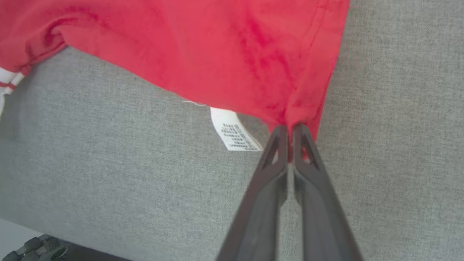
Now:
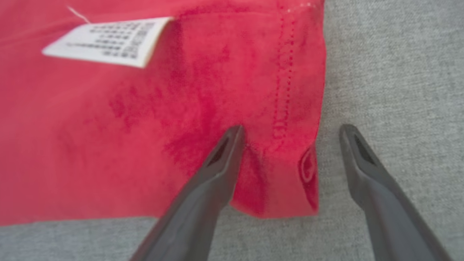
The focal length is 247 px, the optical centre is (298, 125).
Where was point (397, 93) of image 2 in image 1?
[423, 61]
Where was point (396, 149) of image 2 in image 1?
[411, 94]
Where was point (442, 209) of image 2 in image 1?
[427, 137]
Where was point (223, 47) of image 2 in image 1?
[325, 4]
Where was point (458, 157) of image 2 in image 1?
[447, 110]
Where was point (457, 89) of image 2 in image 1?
[460, 69]
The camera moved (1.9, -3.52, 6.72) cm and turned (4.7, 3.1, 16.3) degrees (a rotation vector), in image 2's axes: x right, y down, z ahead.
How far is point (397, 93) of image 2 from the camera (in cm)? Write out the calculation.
Match in image 1: (423, 61)
Lens distortion: small
With the camera's turn undone = (423, 61) rotated by (-4.7, -3.1, -16.3) degrees = (385, 54)
Disparity in y = 54 - 93 = -39 px
Pixels from centre = 54 - 125 = -71 px
Depth = (focal length × move down - pixels from centre × move ahead) / disparity = (247 × (-3.52) - (-71) × 6.72) / (-39) = (-869.44 - (-477.12)) / (-39) = -392.32 / (-39) = 10.1 cm
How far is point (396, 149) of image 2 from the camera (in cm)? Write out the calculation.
Match in image 1: (411, 94)
Lens distortion: small
With the camera's turn undone = (411, 94) rotated by (-4.7, -3.1, -16.3) degrees = (384, 87)
Disparity in y = 87 - 149 = -62 px
Pixels from centre = 87 - 125 = -38 px
Depth = (focal length × move down - pixels from centre × move ahead) / disparity = (247 × (-3.52) - (-38) × 6.72) / (-62) = (-869.44 - (-255.36)) / (-62) = -614.08 / (-62) = 9.9 cm
